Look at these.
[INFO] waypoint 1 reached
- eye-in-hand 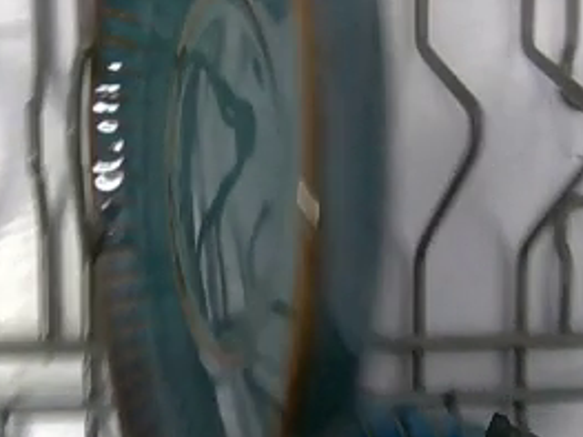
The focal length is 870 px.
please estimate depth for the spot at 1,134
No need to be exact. Roughly 221 millimetres
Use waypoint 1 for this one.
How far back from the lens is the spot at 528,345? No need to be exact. Roughly 238 millimetres
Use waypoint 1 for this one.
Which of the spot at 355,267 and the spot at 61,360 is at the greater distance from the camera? The spot at 61,360
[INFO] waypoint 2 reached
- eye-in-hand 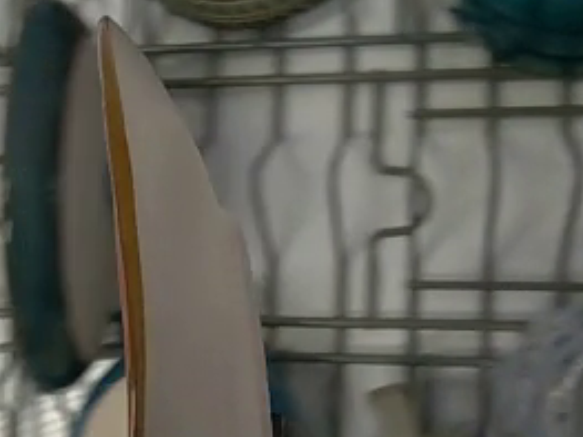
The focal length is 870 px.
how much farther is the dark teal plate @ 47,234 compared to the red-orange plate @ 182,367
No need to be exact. Roughly 153 millimetres
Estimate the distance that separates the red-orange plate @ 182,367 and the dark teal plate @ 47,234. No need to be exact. Roughly 164 millimetres
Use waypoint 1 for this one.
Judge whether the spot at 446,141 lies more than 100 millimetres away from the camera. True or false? True
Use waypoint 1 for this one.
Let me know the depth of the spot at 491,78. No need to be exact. Roughly 242 millimetres
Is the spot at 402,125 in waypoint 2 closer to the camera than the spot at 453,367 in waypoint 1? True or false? False
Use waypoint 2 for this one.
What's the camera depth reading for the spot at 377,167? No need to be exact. Roughly 368 millimetres
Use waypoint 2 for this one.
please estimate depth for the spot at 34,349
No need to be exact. Roughly 267 millimetres
